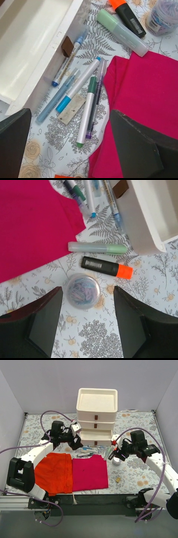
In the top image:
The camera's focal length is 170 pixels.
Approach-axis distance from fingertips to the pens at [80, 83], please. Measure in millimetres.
123 mm
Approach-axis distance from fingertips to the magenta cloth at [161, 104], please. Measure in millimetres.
84 mm
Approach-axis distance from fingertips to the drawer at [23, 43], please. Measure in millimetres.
197 mm
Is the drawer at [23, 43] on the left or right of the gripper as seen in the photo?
left
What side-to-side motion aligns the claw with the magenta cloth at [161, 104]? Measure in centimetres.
right 15.1 cm
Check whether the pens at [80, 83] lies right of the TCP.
yes
